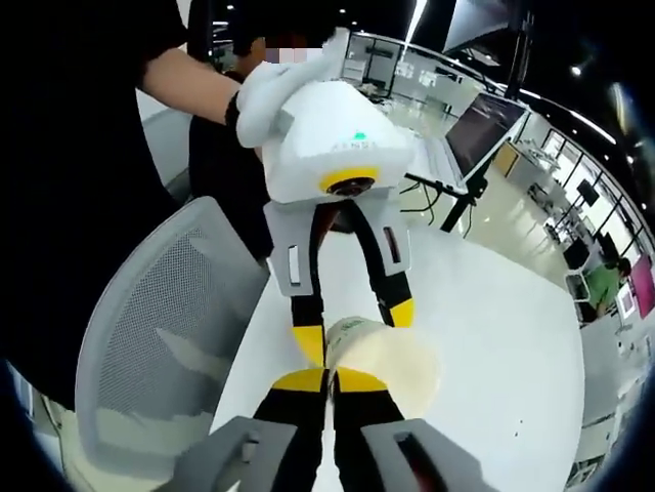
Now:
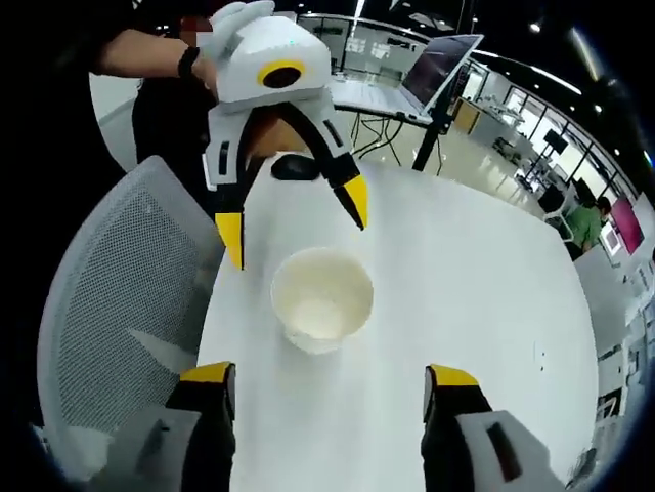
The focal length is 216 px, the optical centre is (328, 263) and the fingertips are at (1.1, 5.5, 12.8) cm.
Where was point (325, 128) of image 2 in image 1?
[384, 236]
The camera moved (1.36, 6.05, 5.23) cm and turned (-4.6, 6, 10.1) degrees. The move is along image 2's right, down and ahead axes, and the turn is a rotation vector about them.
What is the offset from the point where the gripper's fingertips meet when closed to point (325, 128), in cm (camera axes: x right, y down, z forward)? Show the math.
Same point in image 1: (384, 236)
Lens distortion: too large to triangulate
Estimated depth ~ 15.2 cm
Right of the camera ~ -0.2 cm
Down from the camera ~ -11.1 cm
Offset = (right, down, depth) - fingertips = (-0.2, -11.1, 15.2) - (1.1, 5.5, 12.8) = (-1.3, -16.6, 2.4) cm
Between the fingers? no
